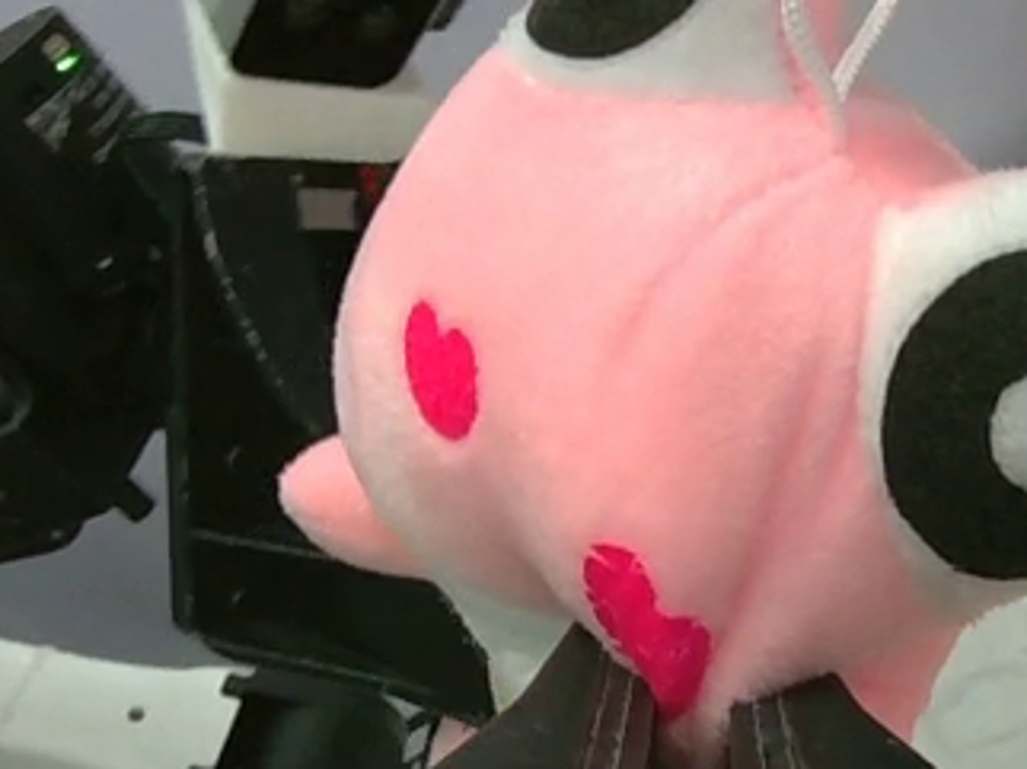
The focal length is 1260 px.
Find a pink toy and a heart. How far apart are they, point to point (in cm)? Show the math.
Pink toy: pixel (751, 390), depth ≈ 10.8 cm
Heart: pixel (664, 646), depth ≈ 11.1 cm
Difference across the image ≈ 2.4 cm
Depth difference = 11.1 - 10.8 = 0.3 cm
Total distance = √(difference across the image² + depth difference²) = √(2.4² + 0.3²) = 2.4 cm
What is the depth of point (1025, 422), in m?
0.102
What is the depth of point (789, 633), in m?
0.111
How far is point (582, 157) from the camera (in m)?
0.119
